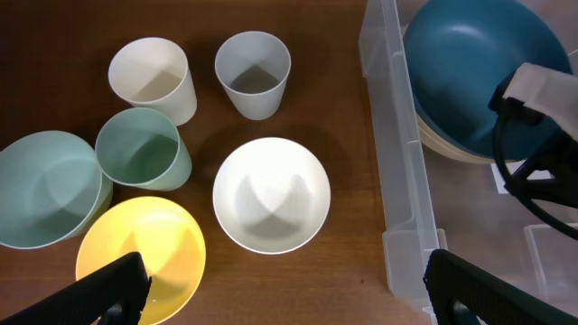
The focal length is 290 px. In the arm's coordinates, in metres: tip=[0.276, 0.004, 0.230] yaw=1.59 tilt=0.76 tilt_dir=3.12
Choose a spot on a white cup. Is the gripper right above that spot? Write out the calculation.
White cup: at (149, 72)
Spot straight below the gripper: (281, 259)
Gap right in the picture: about -0.155 m
Gap up in the picture: about 0.203 m
Picture right, in the arm's axes = (cos(yaw), sin(yaw)) = (cos(1.59), sin(1.59)) = (-0.019, 1.000)
Picture up, in the arm's axes = (-sin(yaw), cos(yaw)) = (-1.000, -0.019)
Move = gap right * picture right + gap up * picture up = -0.155 * (-0.019, 1.000) + 0.203 * (-1.000, -0.019) = (-0.200, -0.159) m
Goal = tip + move = (0.276, 0.004) + (-0.200, -0.159) = (0.076, -0.155) m
Distance to move = sqrt((-0.200)^2 + (-0.159)^2) = 0.256 m
Lined up (within 0.02 m)? 0.256 >= 0.02, so no
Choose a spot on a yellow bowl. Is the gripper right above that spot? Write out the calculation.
Yellow bowl: at (147, 226)
Spot straight below the gripper: (281, 259)
Gap right in the picture: about -0.149 m
Gap up in the picture: about 0.034 m
Picture right, in the arm's axes = (cos(yaw), sin(yaw)) = (cos(1.59), sin(1.59)) = (-0.019, 1.000)
Picture up, in the arm's axes = (-sin(yaw), cos(yaw)) = (-1.000, -0.019)
Move = gap right * picture right + gap up * picture up = -0.149 * (-0.019, 1.000) + 0.034 * (-1.000, -0.019) = (-0.031, -0.150) m
Goal = tip + move = (0.276, 0.004) + (-0.031, -0.150) = (0.245, -0.146) m
Distance to move = sqrt((-0.031)^2 + (-0.150)^2) = 0.153 m
Lined up (within 0.02 m)? 0.153 >= 0.02, so no
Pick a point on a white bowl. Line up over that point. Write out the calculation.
White bowl: at (272, 190)
Spot straight below the gripper: (281, 259)
Gap right in the picture: about -0.012 m
Gap up in the picture: about 0.076 m
Picture right, in the arm's axes = (cos(yaw), sin(yaw)) = (cos(1.59), sin(1.59)) = (-0.019, 1.000)
Picture up, in the arm's axes = (-sin(yaw), cos(yaw)) = (-1.000, -0.019)
Move = gap right * picture right + gap up * picture up = -0.012 * (-0.019, 1.000) + 0.076 * (-1.000, -0.019) = (-0.076, -0.013) m
Goal = tip + move = (0.276, 0.004) + (-0.076, -0.013) = (0.200, -0.009) m
Distance to move = sqrt((-0.076)^2 + (-0.013)^2) = 0.077 m
Already lined up (within 0.02 m)? 0.077 >= 0.02, so no
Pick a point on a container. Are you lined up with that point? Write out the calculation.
Container: at (446, 208)
Spot straight below the gripper: (281, 259)
Gap right in the picture: about 0.195 m
Gap up in the picture: about 0.057 m
Picture right, in the arm's axes = (cos(yaw), sin(yaw)) = (cos(1.59), sin(1.59)) = (-0.019, 1.000)
Picture up, in the arm's axes = (-sin(yaw), cos(yaw)) = (-1.000, -0.019)
Move = gap right * picture right + gap up * picture up = 0.195 * (-0.019, 1.000) + 0.057 * (-1.000, -0.019) = (-0.061, 0.194) m
Goal = tip + move = (0.276, 0.004) + (-0.061, 0.194) = (0.215, 0.198) m
Distance to move = sqrt((-0.061)^2 + 0.194^2) = 0.203 m
Lined up (within 0.02 m)? 0.203 >= 0.02, so no
